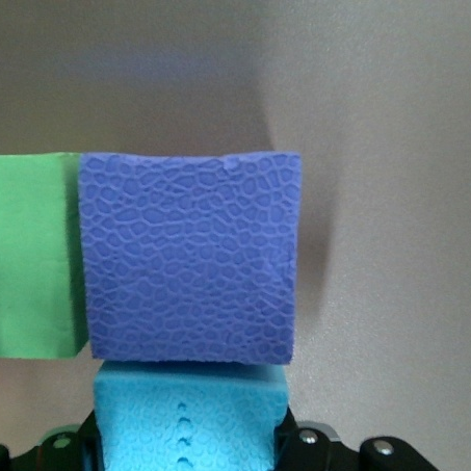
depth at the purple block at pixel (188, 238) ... 0.106 m
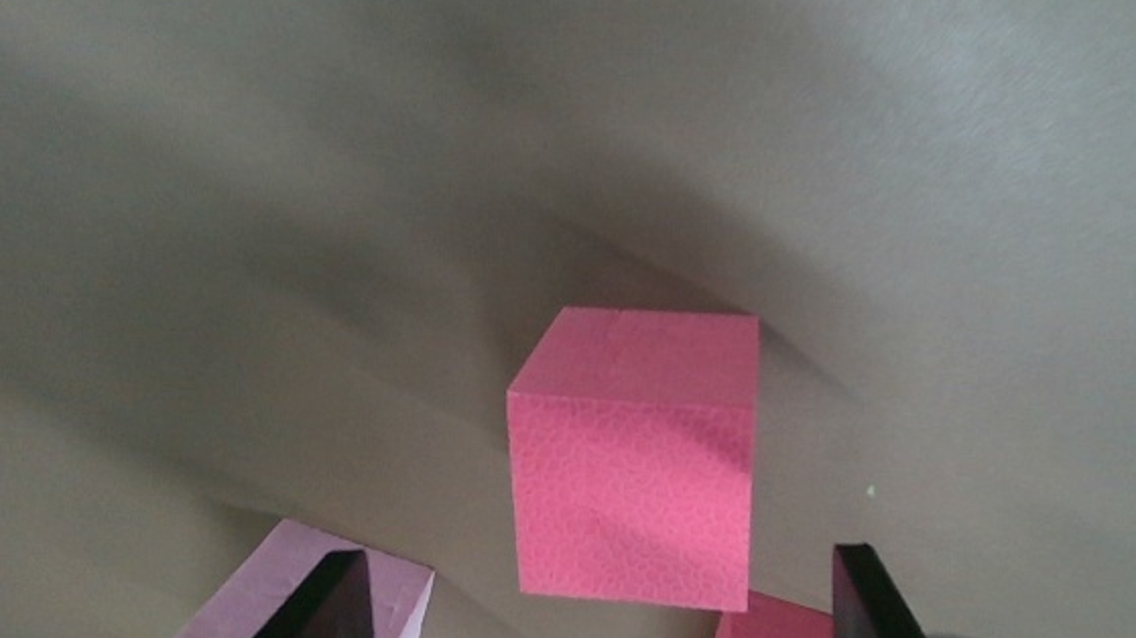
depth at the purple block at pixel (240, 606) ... 0.244 m
